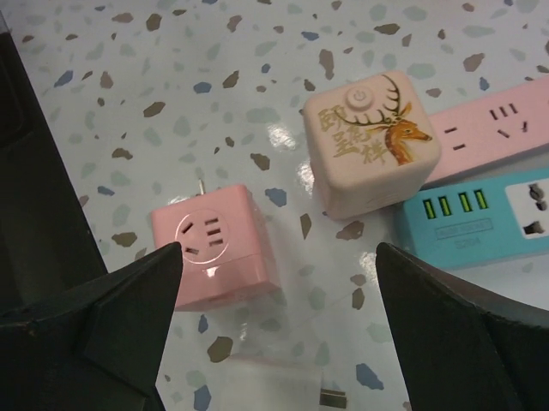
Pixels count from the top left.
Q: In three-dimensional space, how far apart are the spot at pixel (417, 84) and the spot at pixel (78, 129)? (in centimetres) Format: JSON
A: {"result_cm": 28.8}
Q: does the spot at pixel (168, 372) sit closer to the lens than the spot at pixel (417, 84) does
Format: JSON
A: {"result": true}
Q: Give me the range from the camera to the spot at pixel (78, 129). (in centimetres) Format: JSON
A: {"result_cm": 29.3}
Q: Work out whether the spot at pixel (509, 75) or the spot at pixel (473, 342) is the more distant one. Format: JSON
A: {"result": "spot at pixel (509, 75)"}
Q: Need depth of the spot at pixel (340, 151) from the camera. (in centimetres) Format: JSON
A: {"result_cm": 16.2}
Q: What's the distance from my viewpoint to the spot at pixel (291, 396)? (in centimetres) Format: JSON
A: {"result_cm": 18.5}
